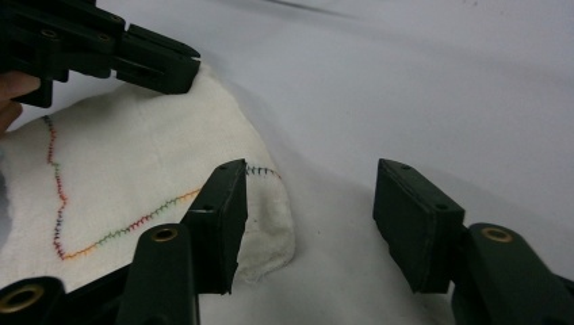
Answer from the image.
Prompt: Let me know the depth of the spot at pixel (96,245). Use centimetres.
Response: 12.4 centimetres.

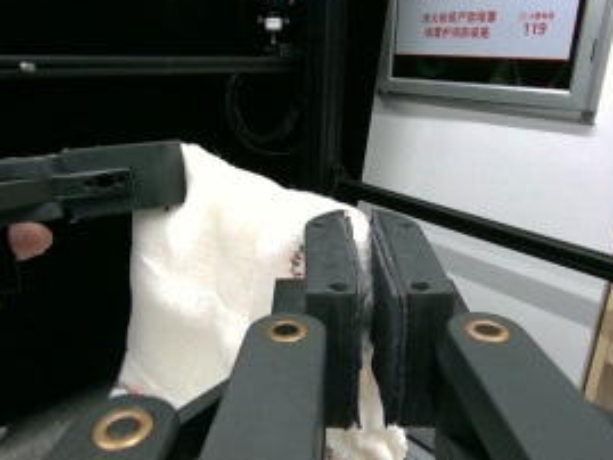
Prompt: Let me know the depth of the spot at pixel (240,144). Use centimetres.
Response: 141.1 centimetres.

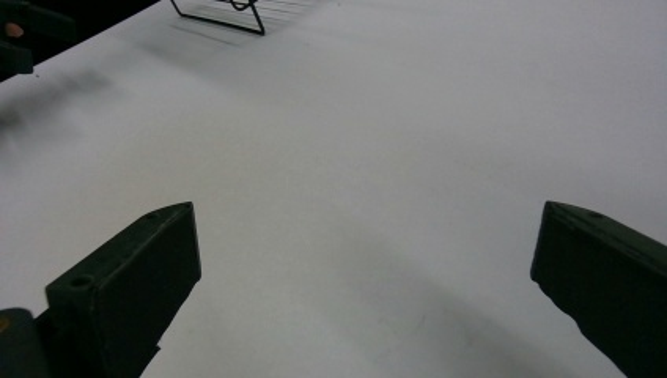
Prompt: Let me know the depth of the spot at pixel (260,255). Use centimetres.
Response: 17.8 centimetres.

